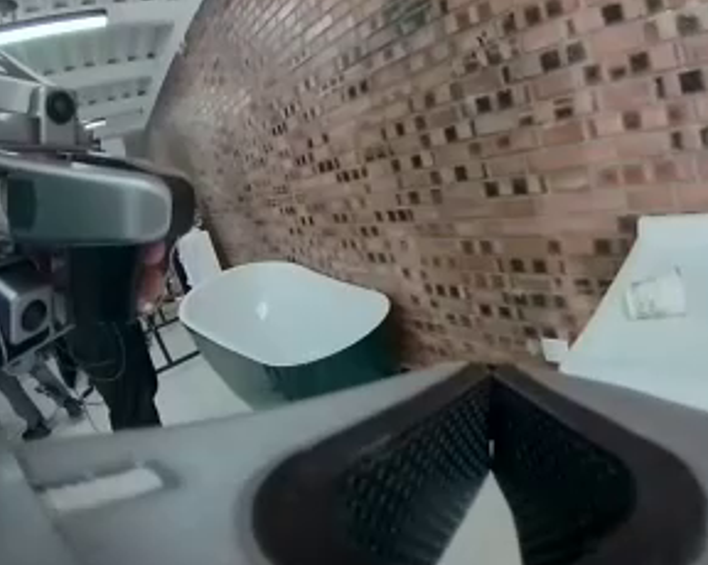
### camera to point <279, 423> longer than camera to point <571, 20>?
no

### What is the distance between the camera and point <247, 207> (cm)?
260.4 cm

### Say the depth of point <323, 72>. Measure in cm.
135.2 cm

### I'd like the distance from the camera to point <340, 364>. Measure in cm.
137.0 cm

